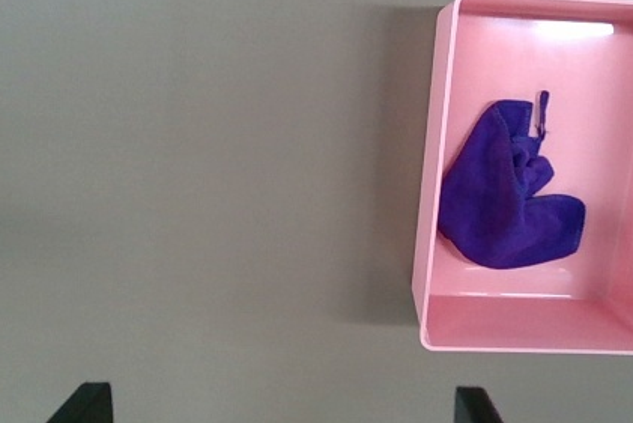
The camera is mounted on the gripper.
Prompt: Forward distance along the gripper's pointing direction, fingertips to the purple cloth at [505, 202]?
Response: Approximately 16.0in.

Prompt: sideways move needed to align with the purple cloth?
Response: Approximately 7.4in right.

